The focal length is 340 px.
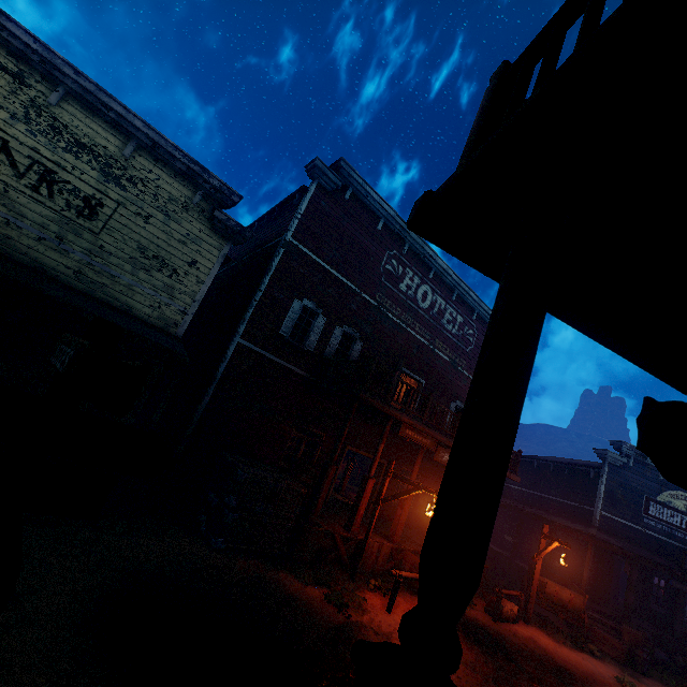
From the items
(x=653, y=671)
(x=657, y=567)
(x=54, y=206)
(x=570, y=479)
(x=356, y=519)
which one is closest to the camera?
(x=54, y=206)

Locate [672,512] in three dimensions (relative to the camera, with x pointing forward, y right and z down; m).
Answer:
(18.25, 17.48, 8.98)

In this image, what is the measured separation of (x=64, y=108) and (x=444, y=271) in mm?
14629

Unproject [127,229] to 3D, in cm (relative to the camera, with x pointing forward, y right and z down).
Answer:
(913, -575, -304)

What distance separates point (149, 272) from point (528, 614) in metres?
16.9

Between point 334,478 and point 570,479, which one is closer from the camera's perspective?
point 334,478

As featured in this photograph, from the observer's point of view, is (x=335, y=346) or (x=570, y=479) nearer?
(x=335, y=346)

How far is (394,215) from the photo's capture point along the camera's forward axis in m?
14.6

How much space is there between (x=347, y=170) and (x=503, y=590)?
1588cm

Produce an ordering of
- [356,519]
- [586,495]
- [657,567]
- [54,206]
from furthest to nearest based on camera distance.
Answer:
1. [586,495]
2. [657,567]
3. [356,519]
4. [54,206]

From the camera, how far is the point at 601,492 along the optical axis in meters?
17.9

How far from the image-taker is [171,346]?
798 centimetres

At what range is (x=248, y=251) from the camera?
1534 cm

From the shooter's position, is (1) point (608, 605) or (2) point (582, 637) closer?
(2) point (582, 637)

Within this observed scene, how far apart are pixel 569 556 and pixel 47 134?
26.8 m

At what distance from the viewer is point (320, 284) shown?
42.1ft

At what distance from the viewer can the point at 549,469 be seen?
71.5 ft

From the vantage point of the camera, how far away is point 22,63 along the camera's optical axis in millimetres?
7906

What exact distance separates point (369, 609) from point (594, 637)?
35.1 ft

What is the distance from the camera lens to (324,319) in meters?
12.9

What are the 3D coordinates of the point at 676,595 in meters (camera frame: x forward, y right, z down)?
(15.56, 15.10, 11.40)

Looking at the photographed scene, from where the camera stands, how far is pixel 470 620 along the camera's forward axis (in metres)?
10.2

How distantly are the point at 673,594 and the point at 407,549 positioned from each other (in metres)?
16.7
